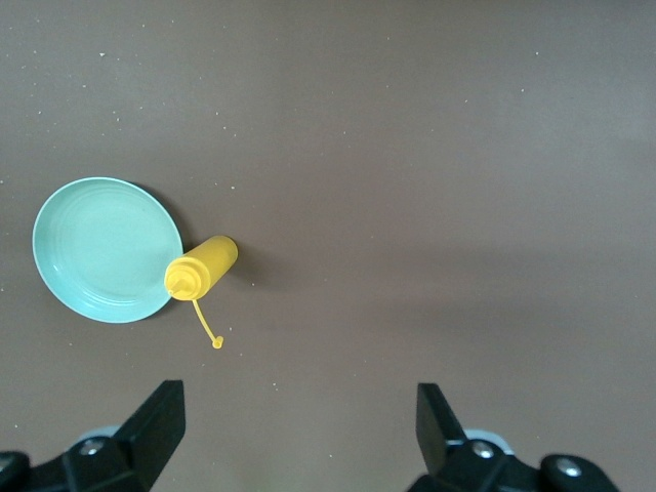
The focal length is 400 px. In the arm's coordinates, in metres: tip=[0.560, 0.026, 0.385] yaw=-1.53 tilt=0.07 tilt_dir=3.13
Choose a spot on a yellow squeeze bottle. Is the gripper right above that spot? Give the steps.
Yellow squeeze bottle: pixel (192, 274)
Going straight down, the gripper lands at: (320, 238)
Error right in the picture ≈ -0.128 m
Error up in the picture ≈ -0.011 m
Picture right, in the arm's axes = (cos(yaw), sin(yaw)) = (cos(-1.53), sin(-1.53)) = (0.041, -0.999)
Picture up, in the arm's axes = (-sin(yaw), cos(yaw)) = (0.999, 0.041)
Move = error right × picture right + error up × picture up = -0.128 × (0.041, -0.999) + (-0.011) × (0.999, 0.041) = (-0.016, 0.127) m
Target = tip + move = (0.560, 0.026) + (-0.016, 0.127) = (0.544, 0.153) m
Length of the move = √((-0.016)² + 0.127²) = 0.128 m
Lined up (within 0.02 m)? 0.128 ≥ 0.02, so no
